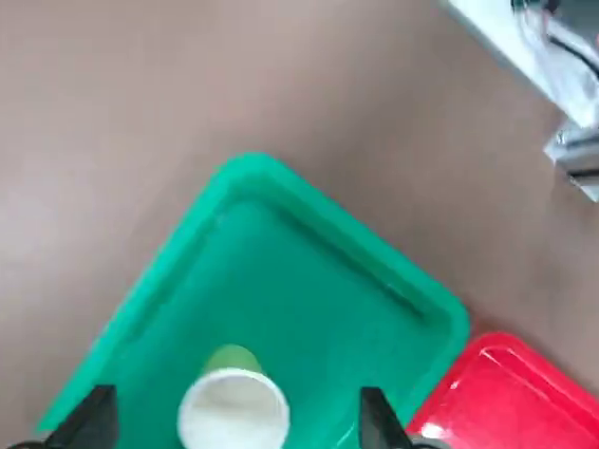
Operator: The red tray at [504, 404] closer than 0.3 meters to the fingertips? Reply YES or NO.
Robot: NO
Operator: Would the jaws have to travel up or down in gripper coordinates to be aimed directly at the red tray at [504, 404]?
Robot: Down
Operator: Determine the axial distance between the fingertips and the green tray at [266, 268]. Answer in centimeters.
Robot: Approximately 21.2 centimeters
